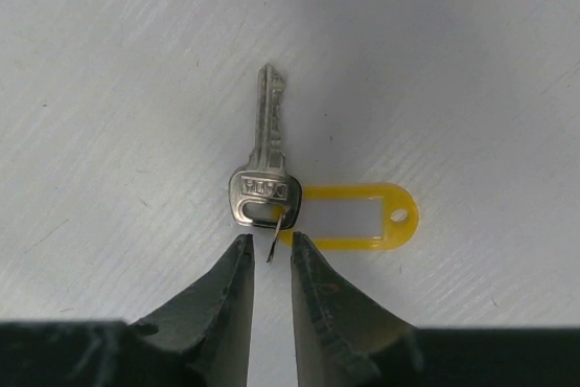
Prompt: Which way should a wrist camera swing, left or right, to re-center its view from the yellow tag @ (x=354, y=217) to the silver key @ (x=265, y=159)?
Response: left

Prompt: With the photo rotated by two full turns, is the silver key @ (x=265, y=159) to the left or right of the yellow tag @ (x=354, y=217)?
Response: left

